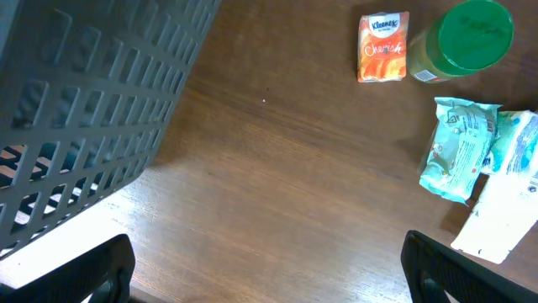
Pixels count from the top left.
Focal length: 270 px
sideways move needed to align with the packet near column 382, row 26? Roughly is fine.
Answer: 5 inches right, more or less.
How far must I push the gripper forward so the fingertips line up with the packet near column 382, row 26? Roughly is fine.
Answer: Estimated 11 inches.
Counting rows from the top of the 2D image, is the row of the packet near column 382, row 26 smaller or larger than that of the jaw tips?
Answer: The row number is smaller for the packet near column 382, row 26.
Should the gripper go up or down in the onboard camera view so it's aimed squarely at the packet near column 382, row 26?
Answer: Up, as the camera sees it.
